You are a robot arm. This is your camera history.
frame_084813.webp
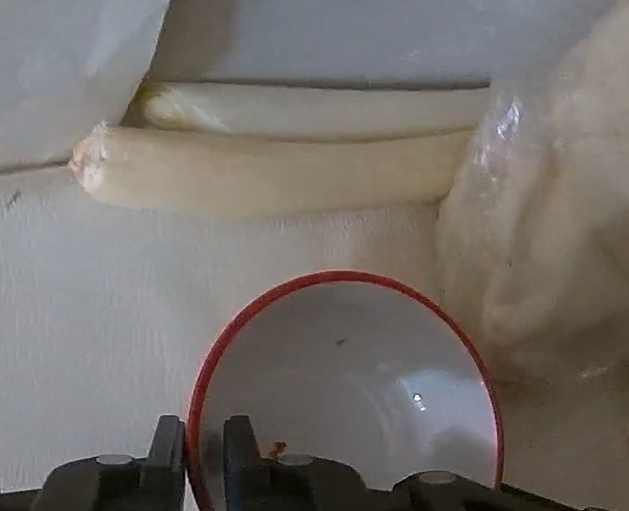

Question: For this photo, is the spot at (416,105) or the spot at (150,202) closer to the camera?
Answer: The spot at (150,202).

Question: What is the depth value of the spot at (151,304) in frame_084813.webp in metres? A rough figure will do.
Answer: 0.18 meters.

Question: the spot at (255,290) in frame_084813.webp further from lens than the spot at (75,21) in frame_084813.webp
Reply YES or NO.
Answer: YES.

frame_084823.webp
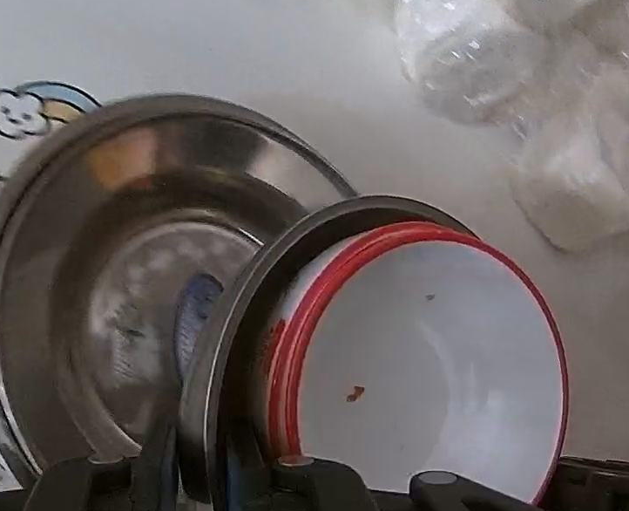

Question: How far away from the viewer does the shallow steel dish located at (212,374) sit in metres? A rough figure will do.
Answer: 0.14 meters.

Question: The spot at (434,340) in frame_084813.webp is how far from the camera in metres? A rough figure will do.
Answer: 0.18 meters.

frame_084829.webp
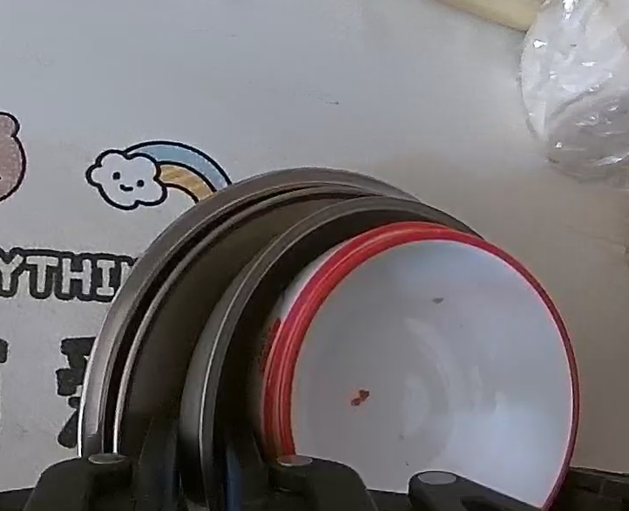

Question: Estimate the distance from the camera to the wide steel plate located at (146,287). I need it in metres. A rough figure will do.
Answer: 0.16 meters.

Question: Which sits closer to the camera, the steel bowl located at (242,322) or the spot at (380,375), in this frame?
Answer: The steel bowl located at (242,322).

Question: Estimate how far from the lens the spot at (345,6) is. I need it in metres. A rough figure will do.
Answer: 0.27 meters.

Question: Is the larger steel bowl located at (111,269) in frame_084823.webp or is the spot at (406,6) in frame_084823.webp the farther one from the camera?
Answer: The spot at (406,6) in frame_084823.webp.

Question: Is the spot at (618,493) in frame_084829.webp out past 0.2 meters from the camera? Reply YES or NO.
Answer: NO.

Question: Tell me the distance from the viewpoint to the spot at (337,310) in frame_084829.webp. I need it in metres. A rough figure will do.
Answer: 0.16 meters.

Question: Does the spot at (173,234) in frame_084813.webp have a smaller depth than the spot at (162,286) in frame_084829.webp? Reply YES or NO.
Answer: NO.

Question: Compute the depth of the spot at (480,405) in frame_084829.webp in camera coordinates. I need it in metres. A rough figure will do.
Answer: 0.18 meters.

